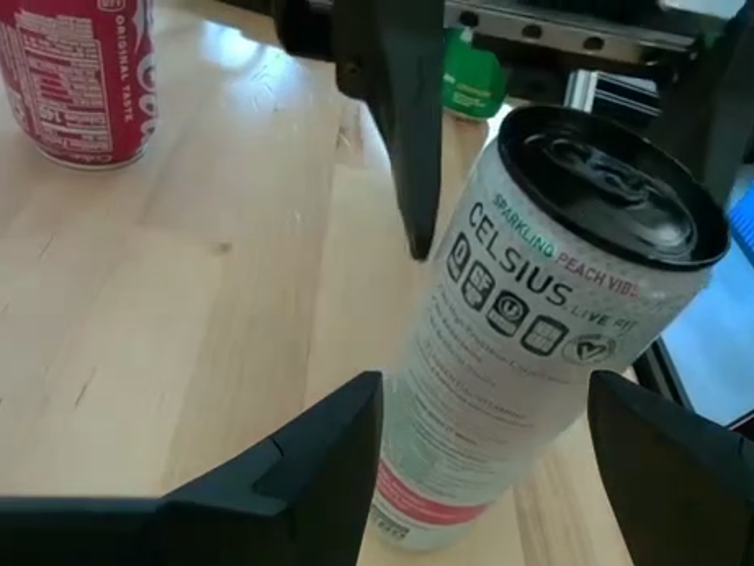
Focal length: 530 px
**Question:** How far laterally do the gripper fingers have to travel to be aligned with the red Coca-Cola can?
**Answer:** left by 169 mm

**Question:** 310 mm forward along the gripper axis — would that still leave it short of the red Coca-Cola can? Answer yes or no.
**Answer:** no

